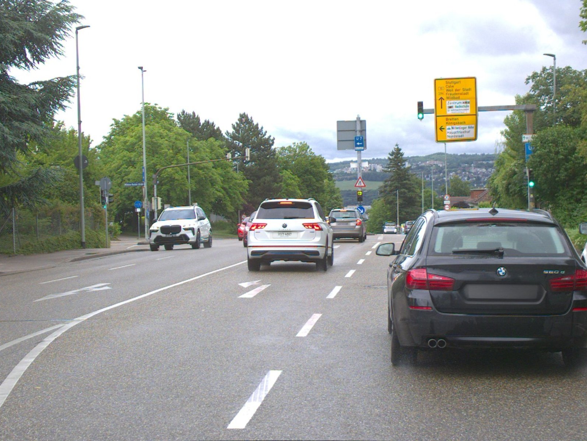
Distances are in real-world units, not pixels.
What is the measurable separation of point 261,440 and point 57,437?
4.51 ft

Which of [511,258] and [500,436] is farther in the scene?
[511,258]

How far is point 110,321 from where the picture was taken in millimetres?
16720

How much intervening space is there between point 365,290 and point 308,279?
3261 millimetres

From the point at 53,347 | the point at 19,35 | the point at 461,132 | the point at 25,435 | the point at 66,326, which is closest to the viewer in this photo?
the point at 25,435

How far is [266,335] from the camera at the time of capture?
14.8 m

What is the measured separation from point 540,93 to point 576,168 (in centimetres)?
1733

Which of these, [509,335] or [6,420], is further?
[509,335]

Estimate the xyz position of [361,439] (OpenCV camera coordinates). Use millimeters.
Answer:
(444, 1412, 8175)

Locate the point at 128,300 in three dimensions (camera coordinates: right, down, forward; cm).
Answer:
(-265, 127, 2011)

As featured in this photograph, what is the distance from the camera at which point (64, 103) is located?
154 feet

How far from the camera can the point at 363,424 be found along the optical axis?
8757mm

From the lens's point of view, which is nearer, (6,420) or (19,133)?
(6,420)

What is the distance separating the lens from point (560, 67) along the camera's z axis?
6154cm

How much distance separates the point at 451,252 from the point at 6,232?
39207 millimetres

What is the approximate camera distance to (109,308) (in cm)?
1855

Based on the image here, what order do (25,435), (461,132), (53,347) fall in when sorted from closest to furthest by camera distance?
(25,435)
(53,347)
(461,132)

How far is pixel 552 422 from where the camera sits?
29.3 feet

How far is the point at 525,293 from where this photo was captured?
1017cm

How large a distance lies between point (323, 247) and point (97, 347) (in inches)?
566

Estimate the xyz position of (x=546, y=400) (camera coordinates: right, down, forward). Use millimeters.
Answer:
(1978, 1398, 9859)

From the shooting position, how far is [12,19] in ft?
135

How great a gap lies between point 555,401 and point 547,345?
531mm
